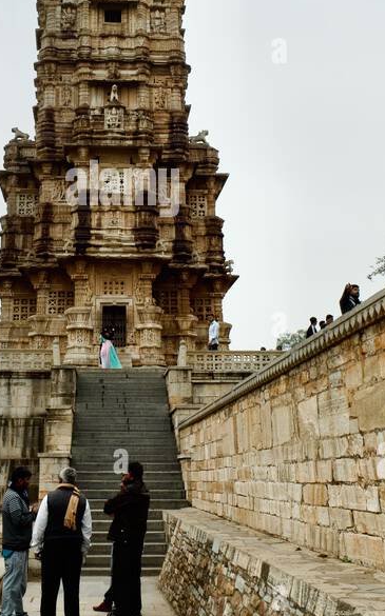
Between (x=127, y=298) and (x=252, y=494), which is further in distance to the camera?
(x=127, y=298)

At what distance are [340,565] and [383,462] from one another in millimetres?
1058

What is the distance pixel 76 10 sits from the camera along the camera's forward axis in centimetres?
3081

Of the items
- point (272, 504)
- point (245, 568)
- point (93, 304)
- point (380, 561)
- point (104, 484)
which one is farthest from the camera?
point (93, 304)

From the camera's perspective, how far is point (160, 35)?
3101cm

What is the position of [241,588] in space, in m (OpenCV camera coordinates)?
(0.40, 2.44, 6.91)

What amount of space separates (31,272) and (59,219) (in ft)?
7.80

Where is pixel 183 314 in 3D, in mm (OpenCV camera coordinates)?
(-417, 191, 29510)

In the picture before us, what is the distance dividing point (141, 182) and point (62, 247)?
403 cm

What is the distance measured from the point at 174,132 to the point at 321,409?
24532mm

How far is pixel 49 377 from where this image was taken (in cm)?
1972

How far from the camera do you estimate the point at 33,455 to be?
63.1 feet

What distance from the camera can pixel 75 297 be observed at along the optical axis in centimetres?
2773

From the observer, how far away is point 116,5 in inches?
1217

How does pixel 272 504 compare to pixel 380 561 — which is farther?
pixel 272 504

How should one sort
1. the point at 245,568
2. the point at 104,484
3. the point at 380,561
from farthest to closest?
1. the point at 104,484
2. the point at 245,568
3. the point at 380,561

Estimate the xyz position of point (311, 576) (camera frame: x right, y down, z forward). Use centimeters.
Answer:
(80, 184, 547)

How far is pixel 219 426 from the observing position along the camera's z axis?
39.4ft

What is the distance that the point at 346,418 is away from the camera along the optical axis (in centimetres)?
631

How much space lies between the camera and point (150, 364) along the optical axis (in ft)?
84.8

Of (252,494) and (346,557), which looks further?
(252,494)

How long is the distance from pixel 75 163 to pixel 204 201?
6.05 meters

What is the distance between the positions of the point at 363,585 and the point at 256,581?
152 cm
